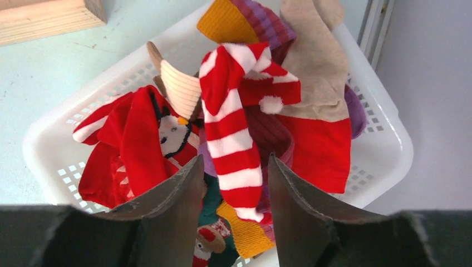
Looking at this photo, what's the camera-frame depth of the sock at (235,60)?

About 17.8 centimeters.

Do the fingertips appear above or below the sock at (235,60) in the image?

Below.

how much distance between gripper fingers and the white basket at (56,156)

About 22.1 centimeters.

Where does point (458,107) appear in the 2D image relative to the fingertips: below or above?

Above.

